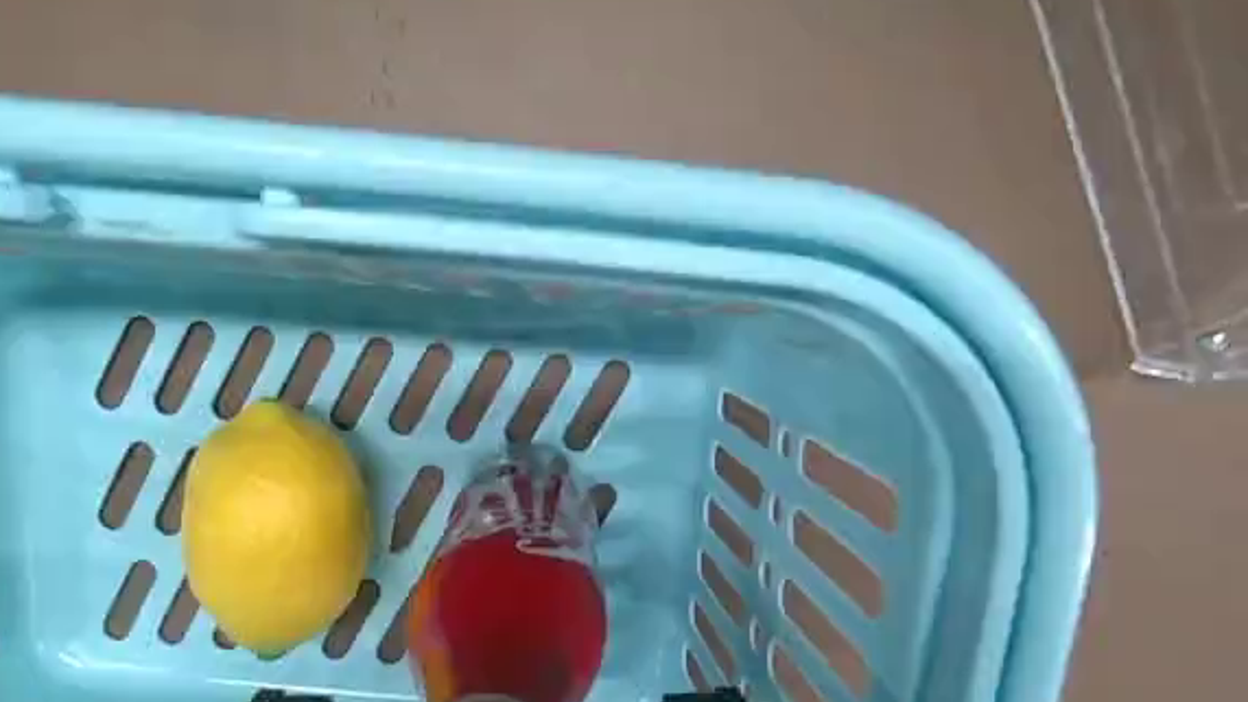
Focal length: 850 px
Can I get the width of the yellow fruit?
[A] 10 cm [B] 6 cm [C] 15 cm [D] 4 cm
B
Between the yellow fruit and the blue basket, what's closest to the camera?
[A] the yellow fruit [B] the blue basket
B
